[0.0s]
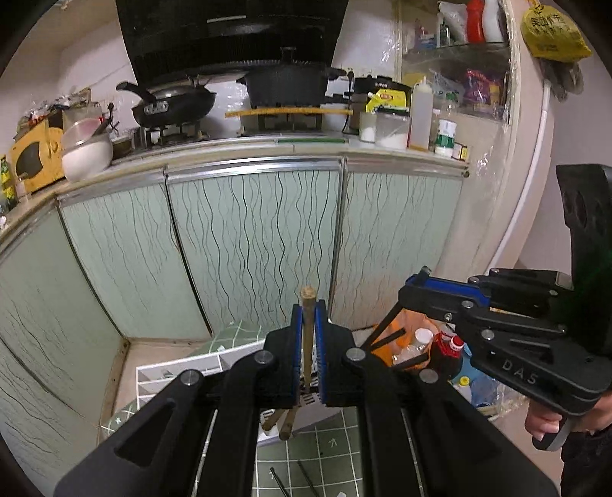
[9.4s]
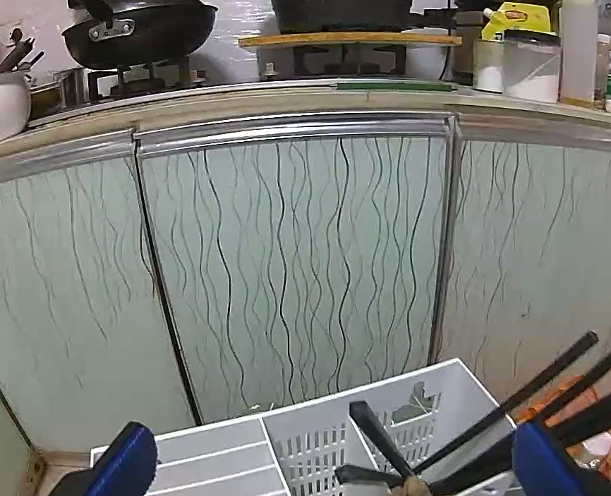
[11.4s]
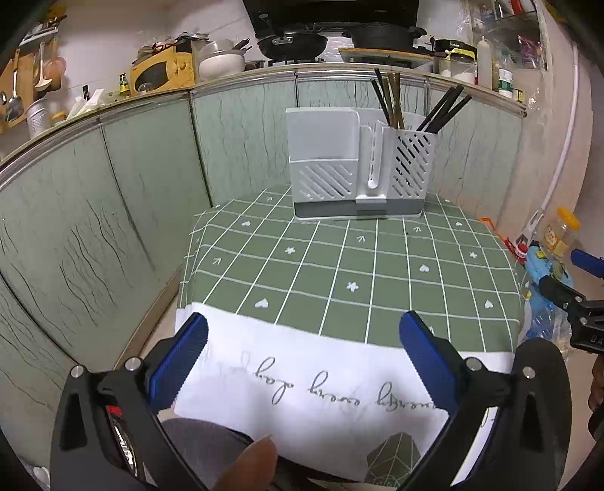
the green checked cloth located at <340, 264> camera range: 30 centimeters
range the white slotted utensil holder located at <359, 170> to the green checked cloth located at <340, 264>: 15 centimeters
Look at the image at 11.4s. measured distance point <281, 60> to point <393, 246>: 102 centimeters
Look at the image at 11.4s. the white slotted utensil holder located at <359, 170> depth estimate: 33 centimeters
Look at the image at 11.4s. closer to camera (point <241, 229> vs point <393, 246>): Point <393, 246>
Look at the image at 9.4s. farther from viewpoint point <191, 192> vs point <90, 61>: Point <90, 61>
